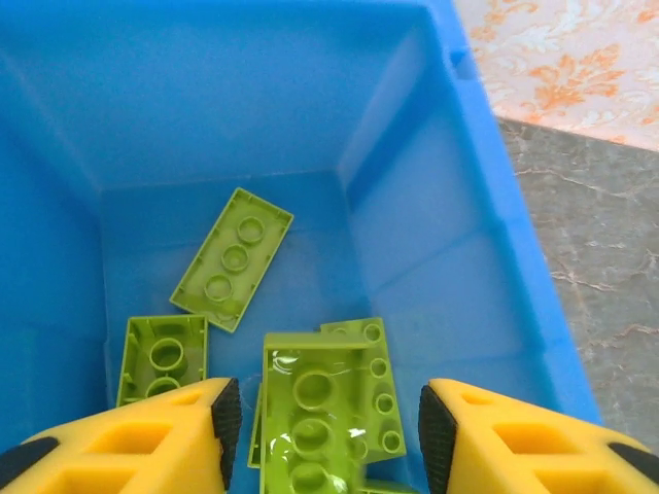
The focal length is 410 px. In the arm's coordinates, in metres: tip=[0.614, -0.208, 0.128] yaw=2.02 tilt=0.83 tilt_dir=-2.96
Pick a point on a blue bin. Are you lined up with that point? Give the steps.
Blue bin: pixel (412, 206)
Where the gripper would land, going straight down: (280, 394)
Gap right in the picture ~ 0.043 m
Gap up in the picture ~ 0.069 m
Picture right, in the arm's axes = (cos(yaw), sin(yaw)) = (cos(2.02), sin(2.02)) = (-0.434, 0.901)
Picture up, in the arm's axes = (-sin(yaw), cos(yaw)) = (-0.901, -0.434)
Move = gap right * picture right + gap up * picture up = 0.043 * (-0.434, 0.901) + 0.069 * (-0.901, -0.434) = (-0.081, 0.009) m
New position = tip + move = (0.614, -0.208) + (-0.081, 0.009) = (0.533, -0.199) m
Distance to move = sqrt((-0.081)**2 + 0.009**2) = 0.081 m
Lined up (within 0.02 m)? 0.081 >= 0.02, so no
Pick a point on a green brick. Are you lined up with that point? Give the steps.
Green brick: pixel (310, 391)
Where the gripper would land, going straight down: (280, 394)
Gap right in the picture ~ 0.013 m
Gap up in the picture ~ 0.002 m
Picture right, in the arm's axes = (cos(yaw), sin(yaw)) = (cos(2.02), sin(2.02)) = (-0.434, 0.901)
Picture up, in the arm's axes = (-sin(yaw), cos(yaw)) = (-0.901, -0.434)
Move = gap right * picture right + gap up * picture up = 0.013 * (-0.434, 0.901) + 0.002 * (-0.901, -0.434) = (-0.007, 0.011) m
New position = tip + move = (0.614, -0.208) + (-0.007, 0.011) = (0.607, -0.197) m
Distance to move = sqrt((-0.007)**2 + 0.011**2) = 0.013 m
Lined up (within 0.02 m)? 0.013 < 0.02, so yes
